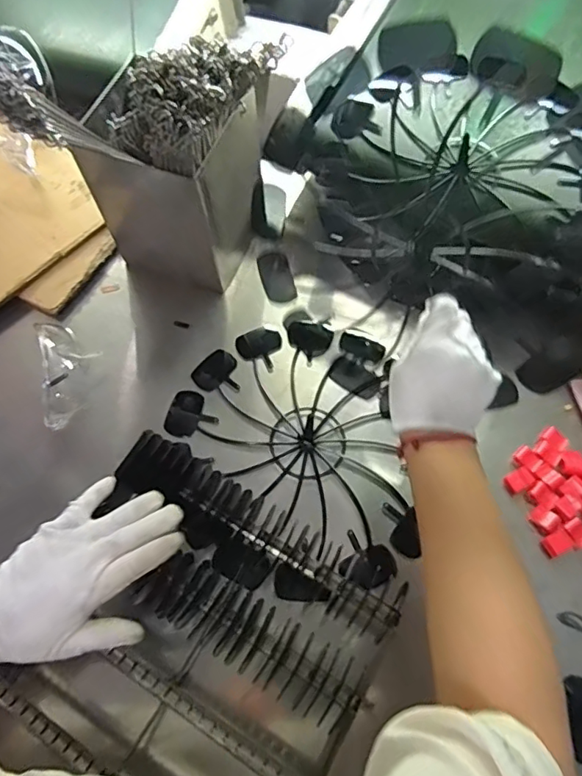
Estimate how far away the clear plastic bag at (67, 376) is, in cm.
66.6
